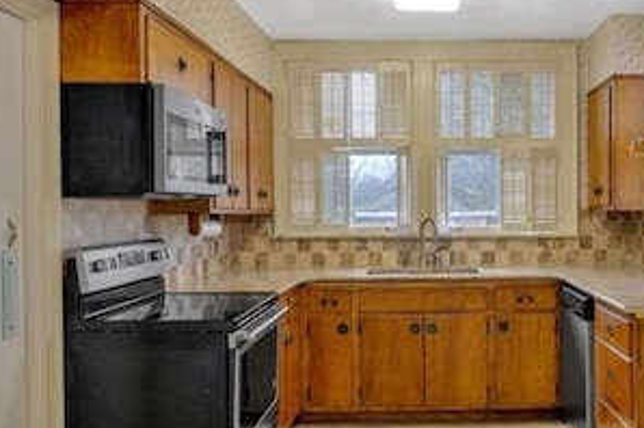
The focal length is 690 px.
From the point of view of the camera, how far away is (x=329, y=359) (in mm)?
4199

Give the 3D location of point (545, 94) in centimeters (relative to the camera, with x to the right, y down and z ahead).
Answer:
(159, -85, 470)

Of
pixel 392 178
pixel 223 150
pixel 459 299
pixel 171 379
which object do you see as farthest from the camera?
pixel 392 178

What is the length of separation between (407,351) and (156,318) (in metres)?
1.83

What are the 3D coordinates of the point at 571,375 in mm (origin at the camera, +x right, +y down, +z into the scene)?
(1402, 905, 3683)

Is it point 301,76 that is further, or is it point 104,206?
point 301,76

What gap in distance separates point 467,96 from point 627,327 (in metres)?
2.47

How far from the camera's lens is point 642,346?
8.45 ft

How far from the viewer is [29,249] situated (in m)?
2.67

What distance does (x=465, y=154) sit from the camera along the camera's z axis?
4.80m

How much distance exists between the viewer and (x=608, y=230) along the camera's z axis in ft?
15.1

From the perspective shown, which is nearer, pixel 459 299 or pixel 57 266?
pixel 57 266

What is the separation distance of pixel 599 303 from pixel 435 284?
118 centimetres

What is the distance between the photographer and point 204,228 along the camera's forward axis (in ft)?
13.2

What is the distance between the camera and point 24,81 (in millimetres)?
2708

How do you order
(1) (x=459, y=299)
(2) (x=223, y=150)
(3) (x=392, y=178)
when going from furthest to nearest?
(3) (x=392, y=178) → (1) (x=459, y=299) → (2) (x=223, y=150)

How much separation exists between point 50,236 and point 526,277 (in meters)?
2.60

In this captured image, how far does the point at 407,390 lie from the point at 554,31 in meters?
2.53

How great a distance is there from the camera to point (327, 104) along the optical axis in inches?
195

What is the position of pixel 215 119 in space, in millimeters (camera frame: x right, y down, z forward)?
(-470, -432, 3298)

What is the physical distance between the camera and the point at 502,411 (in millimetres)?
4103

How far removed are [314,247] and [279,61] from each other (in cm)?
133
